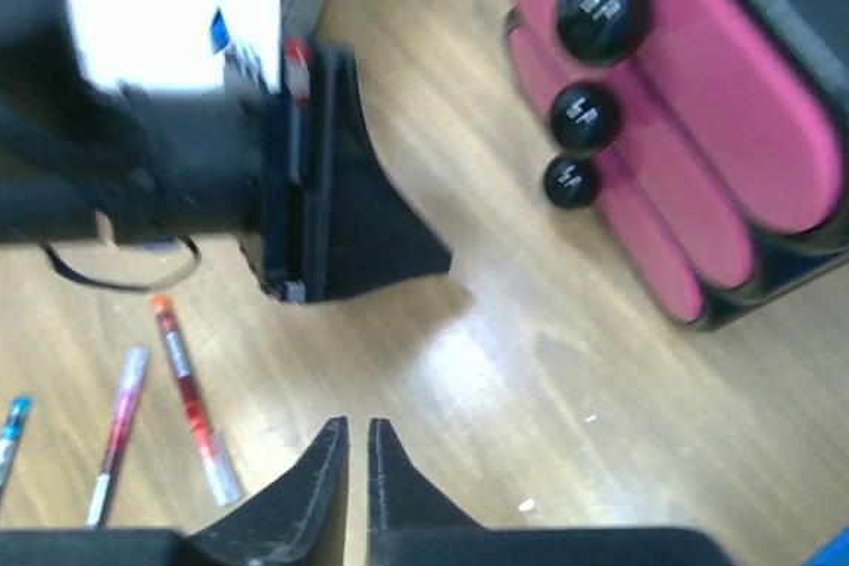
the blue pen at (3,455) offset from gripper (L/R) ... 24.8 centimeters to the left.
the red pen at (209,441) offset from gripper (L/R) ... 9.8 centimeters to the left.
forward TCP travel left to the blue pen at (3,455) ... 11.8 centimeters.
